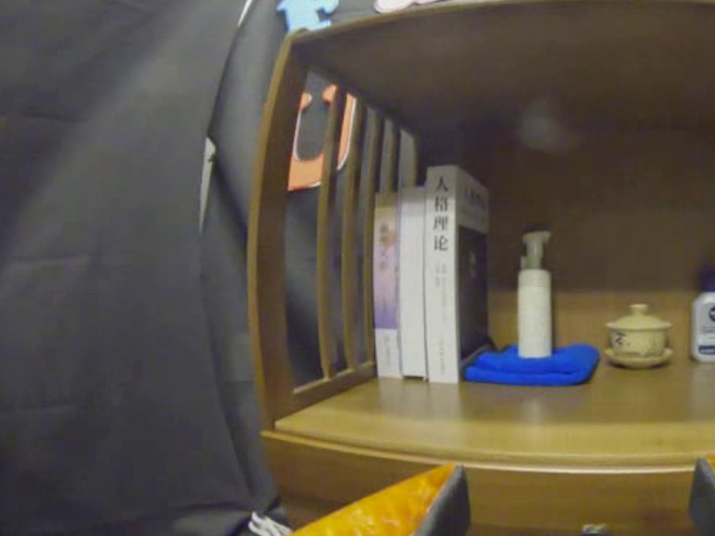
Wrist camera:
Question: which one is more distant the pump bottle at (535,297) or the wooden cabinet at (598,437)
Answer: The pump bottle.

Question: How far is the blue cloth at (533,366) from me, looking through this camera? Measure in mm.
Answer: 453 mm.

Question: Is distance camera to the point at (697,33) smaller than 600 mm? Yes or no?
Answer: Yes.

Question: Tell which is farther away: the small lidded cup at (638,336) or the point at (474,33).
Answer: The small lidded cup at (638,336).

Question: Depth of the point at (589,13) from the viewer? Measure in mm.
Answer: 281 mm.

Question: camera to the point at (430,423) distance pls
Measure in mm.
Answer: 361 mm.

